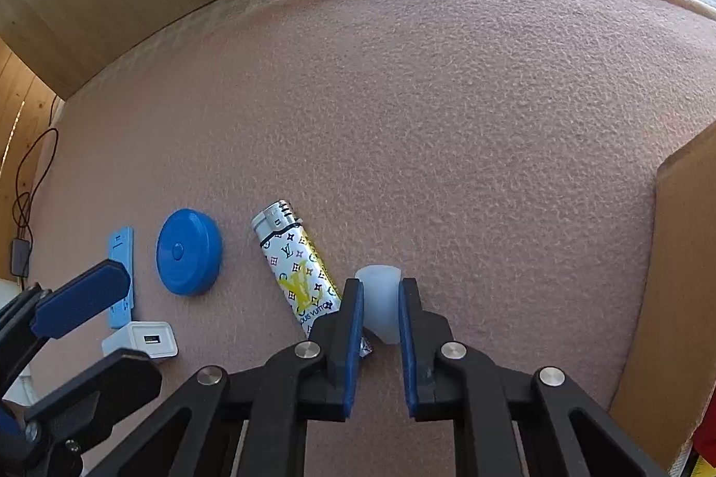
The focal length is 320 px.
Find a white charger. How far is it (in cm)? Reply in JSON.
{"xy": [143, 342], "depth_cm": 13.3}
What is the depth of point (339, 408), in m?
0.065
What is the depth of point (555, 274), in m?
0.115
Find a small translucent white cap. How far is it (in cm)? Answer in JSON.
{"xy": [378, 303], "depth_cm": 11.7}
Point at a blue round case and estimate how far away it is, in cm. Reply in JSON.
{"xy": [189, 251], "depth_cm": 15.1}
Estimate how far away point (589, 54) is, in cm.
13.0
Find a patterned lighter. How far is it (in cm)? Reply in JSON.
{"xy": [298, 267], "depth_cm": 13.4}
